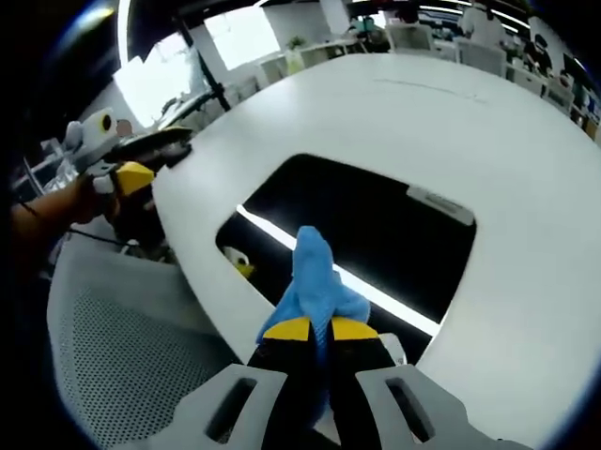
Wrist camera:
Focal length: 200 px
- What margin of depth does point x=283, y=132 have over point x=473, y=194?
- 17.2 centimeters
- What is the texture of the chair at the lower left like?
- It has a mesh surface covered in tiny holes.
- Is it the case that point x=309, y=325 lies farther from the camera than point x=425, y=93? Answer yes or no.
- no
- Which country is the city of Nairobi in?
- Nairobi is in Kenya.
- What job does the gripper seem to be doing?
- Wiping a black panel
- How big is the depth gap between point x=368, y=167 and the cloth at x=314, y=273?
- 9.5 centimeters
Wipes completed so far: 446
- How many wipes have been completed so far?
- 446 wipes
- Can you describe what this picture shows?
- A gripper with yellow tips holds a blue cloth over a shiny black panel on a white table, in a bright office with chairs and people in the background.
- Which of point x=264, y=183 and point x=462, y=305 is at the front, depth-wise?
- point x=462, y=305
